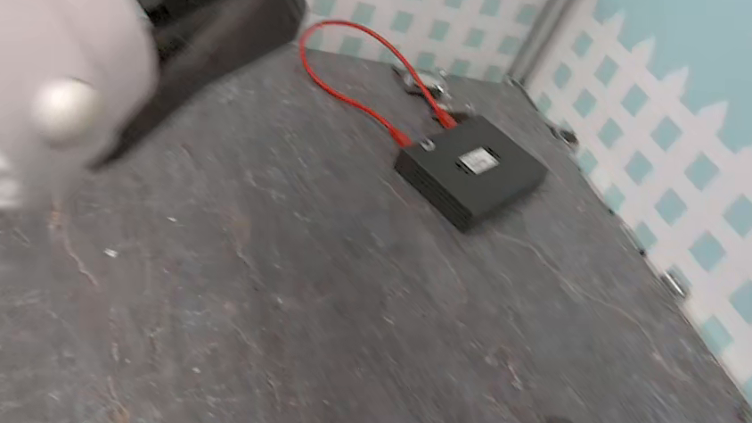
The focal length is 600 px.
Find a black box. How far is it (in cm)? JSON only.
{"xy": [470, 167], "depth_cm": 64.3}
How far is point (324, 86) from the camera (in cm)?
72.3
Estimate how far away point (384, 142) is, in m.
0.676
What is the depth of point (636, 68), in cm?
73.9
